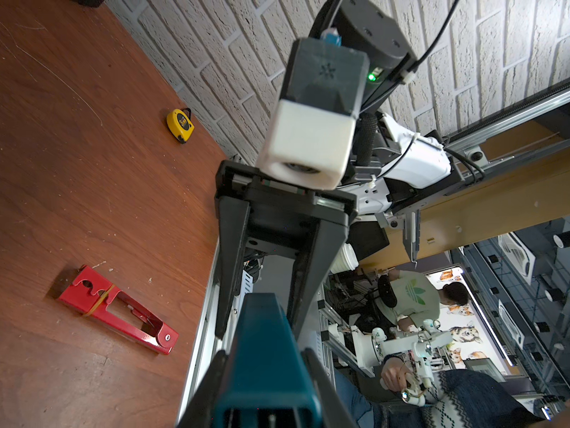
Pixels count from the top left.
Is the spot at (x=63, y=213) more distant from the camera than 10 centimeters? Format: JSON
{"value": true}
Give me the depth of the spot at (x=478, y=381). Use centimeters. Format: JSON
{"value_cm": 100.9}
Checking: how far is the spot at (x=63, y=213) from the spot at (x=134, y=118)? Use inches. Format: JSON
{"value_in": 8.6}
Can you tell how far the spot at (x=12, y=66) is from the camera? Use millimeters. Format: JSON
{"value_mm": 273}
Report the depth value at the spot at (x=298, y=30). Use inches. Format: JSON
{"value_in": 21.1}
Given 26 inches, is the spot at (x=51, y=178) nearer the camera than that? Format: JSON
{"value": true}
